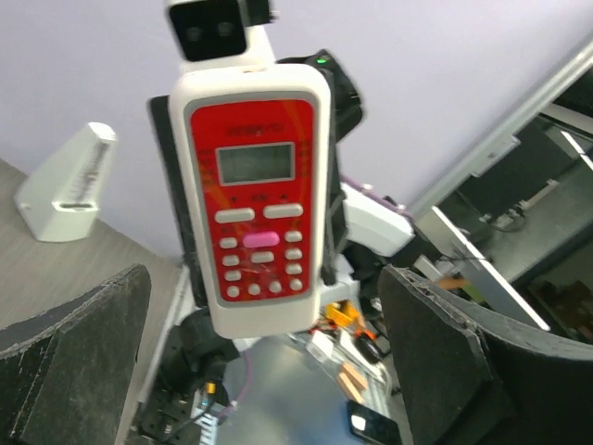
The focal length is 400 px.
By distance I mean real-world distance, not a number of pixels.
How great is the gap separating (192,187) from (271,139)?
0.114 feet

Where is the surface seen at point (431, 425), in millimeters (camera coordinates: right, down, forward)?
(35, 53, 105)

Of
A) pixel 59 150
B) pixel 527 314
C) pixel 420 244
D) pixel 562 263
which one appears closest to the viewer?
pixel 420 244

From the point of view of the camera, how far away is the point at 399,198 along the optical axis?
2.715 feet

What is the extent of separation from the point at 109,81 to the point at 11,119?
0.652 feet

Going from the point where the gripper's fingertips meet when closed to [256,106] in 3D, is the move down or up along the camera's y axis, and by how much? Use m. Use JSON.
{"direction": "up", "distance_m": 0.057}

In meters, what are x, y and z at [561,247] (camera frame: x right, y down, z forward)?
(3.163, 0.293, 4.892)

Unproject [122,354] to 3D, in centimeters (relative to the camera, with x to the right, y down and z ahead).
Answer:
(-5.1, 3.9, 11.5)

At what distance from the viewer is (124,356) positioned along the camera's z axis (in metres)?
0.116

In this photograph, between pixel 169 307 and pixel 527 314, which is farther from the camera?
pixel 527 314

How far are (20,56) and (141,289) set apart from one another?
0.726 metres

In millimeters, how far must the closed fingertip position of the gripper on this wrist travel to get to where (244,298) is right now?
38

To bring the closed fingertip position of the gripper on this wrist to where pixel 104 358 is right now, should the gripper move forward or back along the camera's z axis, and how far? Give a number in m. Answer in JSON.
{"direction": "back", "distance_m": 0.048}

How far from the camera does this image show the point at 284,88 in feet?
0.427

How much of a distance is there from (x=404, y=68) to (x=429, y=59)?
4.4 centimetres

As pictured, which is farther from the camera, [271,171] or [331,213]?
[331,213]

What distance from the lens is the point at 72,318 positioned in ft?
0.294

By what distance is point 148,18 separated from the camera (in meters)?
0.638

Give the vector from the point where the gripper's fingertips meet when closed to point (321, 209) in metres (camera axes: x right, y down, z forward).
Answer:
(0.019, -0.024, 0.012)

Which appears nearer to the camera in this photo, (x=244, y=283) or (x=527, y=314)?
(x=244, y=283)

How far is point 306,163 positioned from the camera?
14.7 centimetres

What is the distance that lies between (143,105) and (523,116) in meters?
0.684

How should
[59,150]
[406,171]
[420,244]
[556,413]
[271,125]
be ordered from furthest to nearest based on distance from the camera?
[406,171], [59,150], [420,244], [271,125], [556,413]

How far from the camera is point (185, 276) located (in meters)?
0.819

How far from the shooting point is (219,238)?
16.0cm

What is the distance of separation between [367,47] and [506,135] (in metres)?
0.309

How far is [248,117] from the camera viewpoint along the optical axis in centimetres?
13.4
